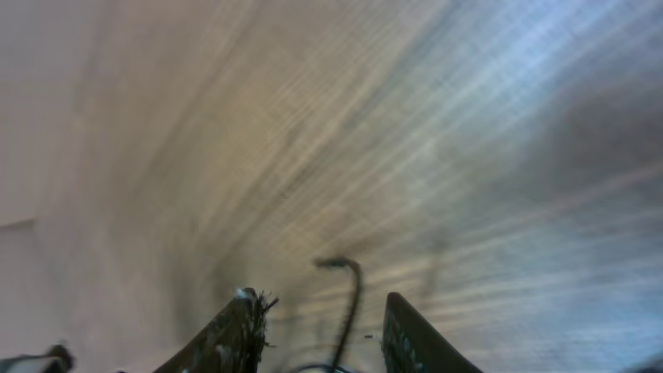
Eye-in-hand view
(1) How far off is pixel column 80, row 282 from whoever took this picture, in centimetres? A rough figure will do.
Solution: 67 cm
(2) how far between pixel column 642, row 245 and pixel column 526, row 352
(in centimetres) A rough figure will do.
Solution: 8 cm
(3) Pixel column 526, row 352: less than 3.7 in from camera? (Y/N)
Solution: N
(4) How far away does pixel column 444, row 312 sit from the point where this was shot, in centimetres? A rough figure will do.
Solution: 21 cm
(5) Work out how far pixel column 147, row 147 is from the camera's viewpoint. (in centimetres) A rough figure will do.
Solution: 39 cm
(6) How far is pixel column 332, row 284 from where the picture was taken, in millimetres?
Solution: 266 mm
